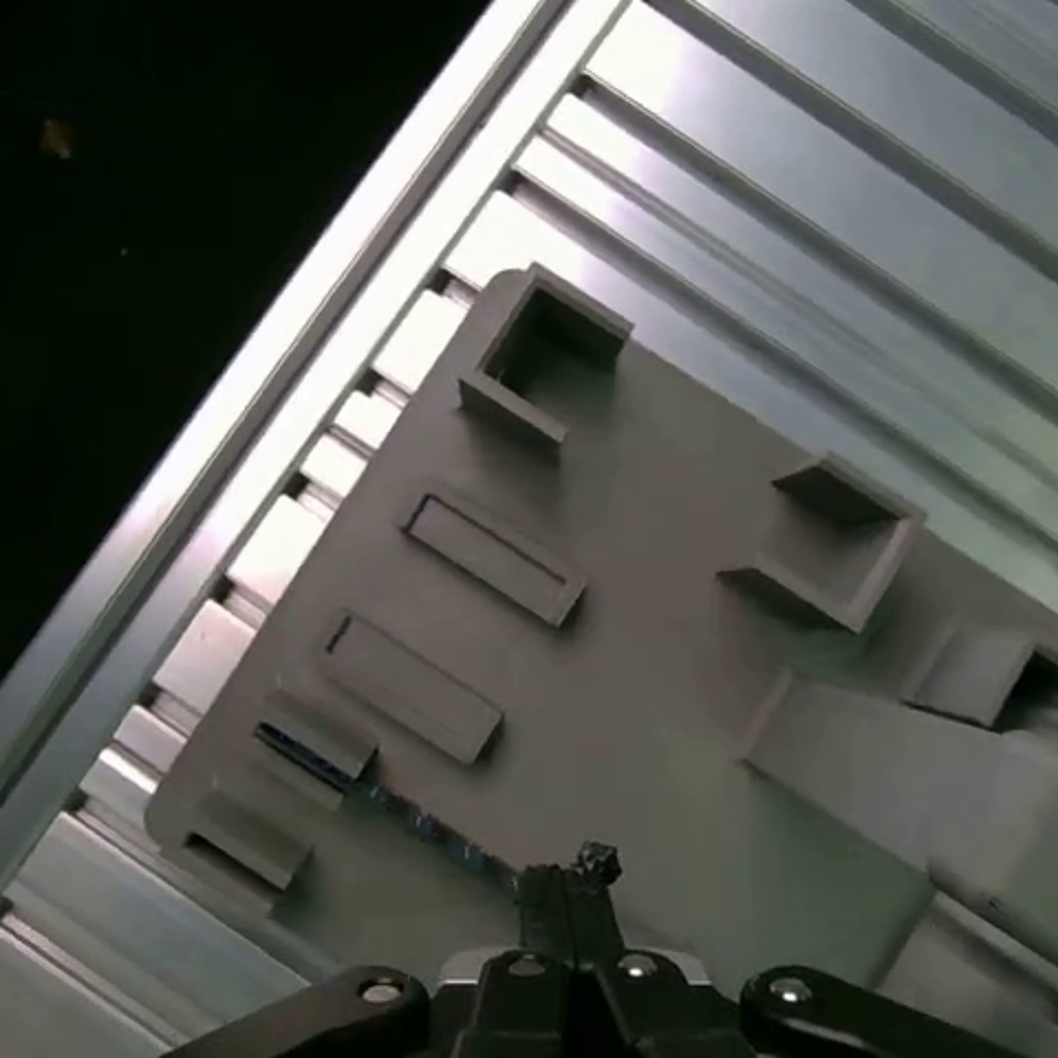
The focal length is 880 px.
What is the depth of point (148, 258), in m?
1.071
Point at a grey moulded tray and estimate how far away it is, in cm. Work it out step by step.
Position in the image: (536, 638)
Edges: (320, 539), (916, 920)
Apparent size = √((916 − 320)² + (920 − 539)²) = 707 px
Real size ≈ 21.8 cm
Distance = focal length × real size / apparent size = 880 × 21.8 / 707 = 27.1 cm
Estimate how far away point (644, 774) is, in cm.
26.5
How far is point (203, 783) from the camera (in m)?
0.263
